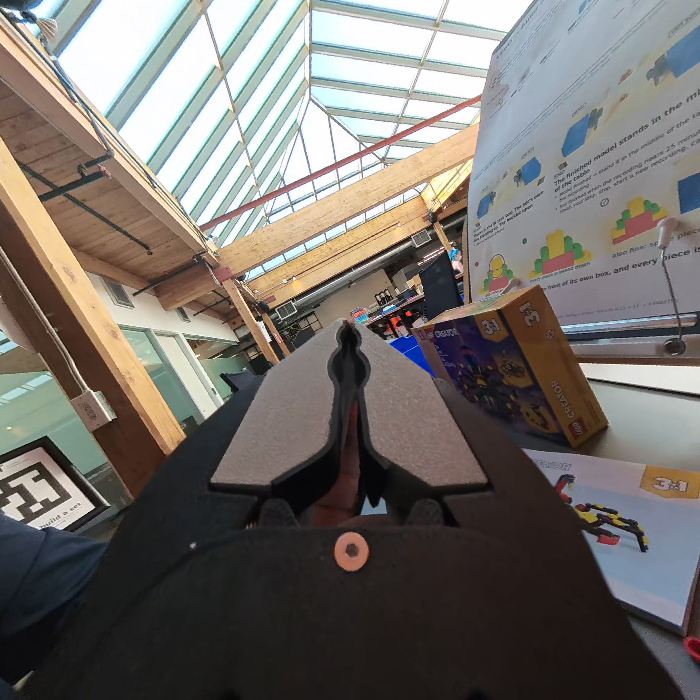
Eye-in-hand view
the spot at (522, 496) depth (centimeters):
6
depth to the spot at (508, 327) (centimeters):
25
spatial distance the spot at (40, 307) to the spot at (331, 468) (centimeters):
135
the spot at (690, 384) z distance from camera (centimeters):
25
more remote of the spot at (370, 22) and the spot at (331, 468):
spot at (370, 22)
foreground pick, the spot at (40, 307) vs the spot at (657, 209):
spot at (657, 209)
